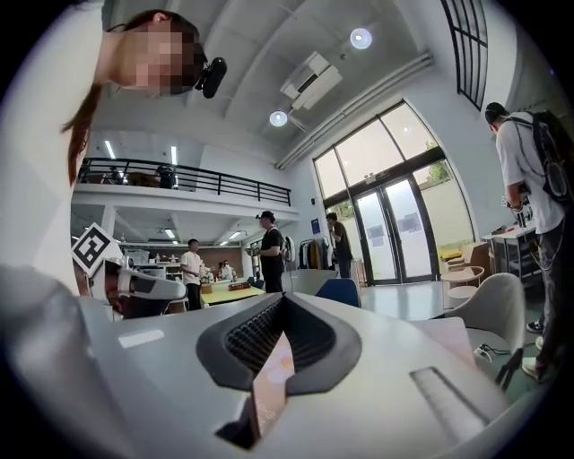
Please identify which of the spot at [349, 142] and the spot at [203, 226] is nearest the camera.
spot at [349, 142]

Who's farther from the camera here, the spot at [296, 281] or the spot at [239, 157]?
spot at [239, 157]

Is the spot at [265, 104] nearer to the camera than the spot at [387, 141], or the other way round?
spot at [387, 141]

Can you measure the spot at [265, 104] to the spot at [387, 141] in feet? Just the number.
13.0

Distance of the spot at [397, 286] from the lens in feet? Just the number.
8.3

